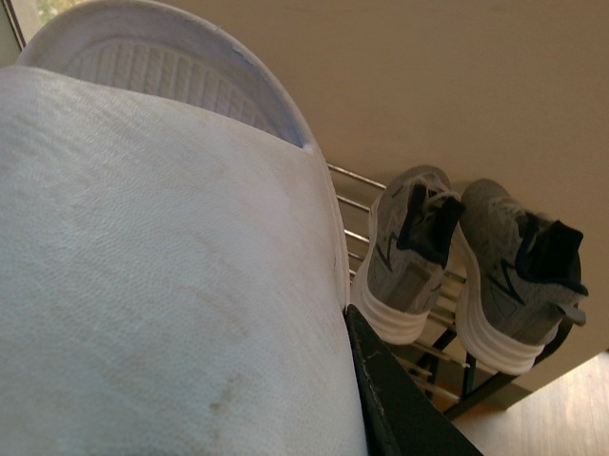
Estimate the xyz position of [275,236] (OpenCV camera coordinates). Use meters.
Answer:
(-0.005, 0.001, 0.069)

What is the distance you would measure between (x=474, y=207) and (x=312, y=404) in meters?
0.450

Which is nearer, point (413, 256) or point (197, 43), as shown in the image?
point (197, 43)

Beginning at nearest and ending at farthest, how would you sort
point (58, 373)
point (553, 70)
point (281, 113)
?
1. point (58, 373)
2. point (281, 113)
3. point (553, 70)

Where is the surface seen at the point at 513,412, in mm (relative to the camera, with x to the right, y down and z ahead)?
(522, 452, 939)

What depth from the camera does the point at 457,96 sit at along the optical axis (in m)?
0.464

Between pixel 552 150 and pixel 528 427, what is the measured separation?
2.552 feet

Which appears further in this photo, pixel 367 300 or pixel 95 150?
pixel 367 300

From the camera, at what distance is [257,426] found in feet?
0.183

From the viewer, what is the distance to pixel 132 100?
0.068 m

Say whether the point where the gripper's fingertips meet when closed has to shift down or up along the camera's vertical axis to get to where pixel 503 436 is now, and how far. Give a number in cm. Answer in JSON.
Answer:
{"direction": "down", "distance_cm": 46.2}

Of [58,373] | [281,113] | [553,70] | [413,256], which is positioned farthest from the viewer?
[553,70]

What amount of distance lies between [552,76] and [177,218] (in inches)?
19.41

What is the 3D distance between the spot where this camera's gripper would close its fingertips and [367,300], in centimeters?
25.6

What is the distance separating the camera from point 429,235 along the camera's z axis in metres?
0.367

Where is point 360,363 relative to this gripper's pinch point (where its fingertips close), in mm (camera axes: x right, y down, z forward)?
(3, 2, -28)

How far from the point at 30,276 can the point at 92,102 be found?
0.103ft

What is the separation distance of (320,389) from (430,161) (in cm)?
51.0

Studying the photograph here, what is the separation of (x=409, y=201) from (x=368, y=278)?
9.0cm

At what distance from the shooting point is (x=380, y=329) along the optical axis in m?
0.344

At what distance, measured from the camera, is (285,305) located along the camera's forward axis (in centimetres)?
6.6

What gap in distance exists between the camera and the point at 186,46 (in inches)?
4.15

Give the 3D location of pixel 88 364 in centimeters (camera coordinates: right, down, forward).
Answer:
(-3.2, 1.9, 5.5)

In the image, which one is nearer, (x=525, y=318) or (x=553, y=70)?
(x=525, y=318)

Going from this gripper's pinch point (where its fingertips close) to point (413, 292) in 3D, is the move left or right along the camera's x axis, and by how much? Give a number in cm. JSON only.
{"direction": "right", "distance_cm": 8.2}

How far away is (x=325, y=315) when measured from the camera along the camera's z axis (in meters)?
0.075

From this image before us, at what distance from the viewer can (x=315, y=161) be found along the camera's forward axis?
9.6 centimetres
